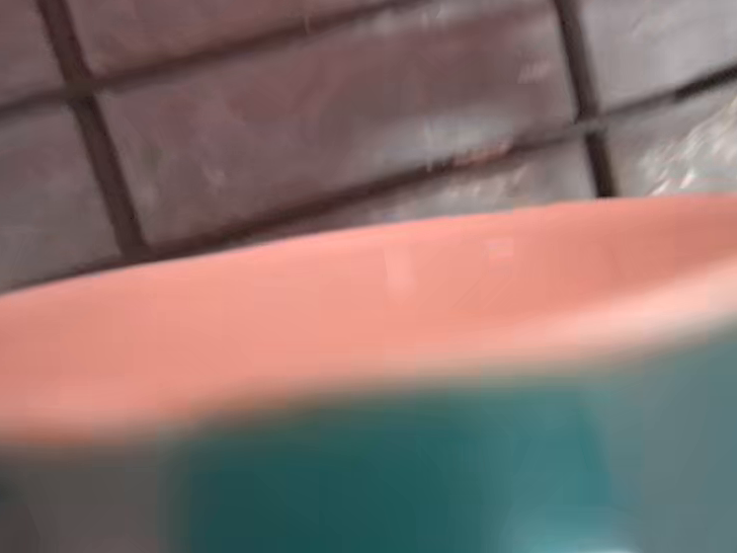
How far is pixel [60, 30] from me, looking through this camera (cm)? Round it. 13 cm
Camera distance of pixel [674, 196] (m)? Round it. 0.15 m
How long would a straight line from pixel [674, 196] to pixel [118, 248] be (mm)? 114 mm
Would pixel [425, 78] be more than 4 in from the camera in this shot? yep
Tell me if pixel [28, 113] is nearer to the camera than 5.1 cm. nope
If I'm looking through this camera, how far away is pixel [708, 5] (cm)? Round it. 15 cm
